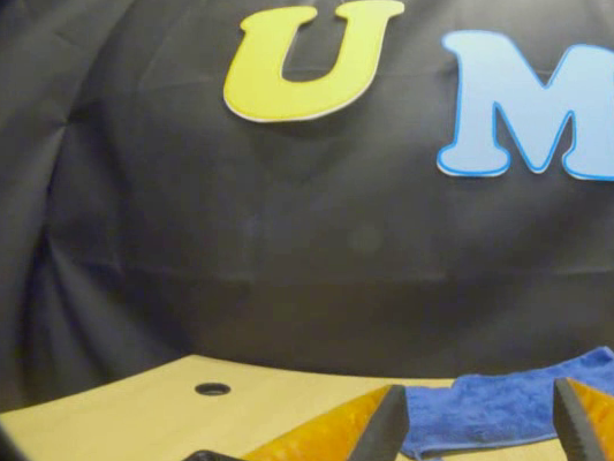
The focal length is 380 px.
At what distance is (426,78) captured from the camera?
0.565 metres

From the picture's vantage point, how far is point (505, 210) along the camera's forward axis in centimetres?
51.1

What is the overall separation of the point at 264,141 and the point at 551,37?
58.4cm

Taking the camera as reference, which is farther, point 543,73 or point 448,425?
point 543,73

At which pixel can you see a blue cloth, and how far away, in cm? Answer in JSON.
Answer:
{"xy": [523, 403], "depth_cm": 34.0}

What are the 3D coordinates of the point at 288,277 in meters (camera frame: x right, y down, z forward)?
(-0.034, 0.085, 0.622)

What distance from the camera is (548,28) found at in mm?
518

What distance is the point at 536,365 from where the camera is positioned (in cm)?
48.8

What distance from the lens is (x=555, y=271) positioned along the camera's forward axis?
18.94 inches

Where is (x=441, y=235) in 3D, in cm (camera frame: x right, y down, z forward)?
(20.5, 0.9, 54.2)

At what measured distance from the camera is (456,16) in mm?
576

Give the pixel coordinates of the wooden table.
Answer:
(118,429)

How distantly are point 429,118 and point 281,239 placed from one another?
12.91 inches

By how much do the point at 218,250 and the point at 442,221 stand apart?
0.397 meters

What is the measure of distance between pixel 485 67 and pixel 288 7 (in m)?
0.456

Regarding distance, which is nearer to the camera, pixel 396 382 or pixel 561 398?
pixel 561 398

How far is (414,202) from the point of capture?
21.93 inches

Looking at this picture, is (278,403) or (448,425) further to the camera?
(278,403)

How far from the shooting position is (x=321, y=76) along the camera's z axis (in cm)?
62.0
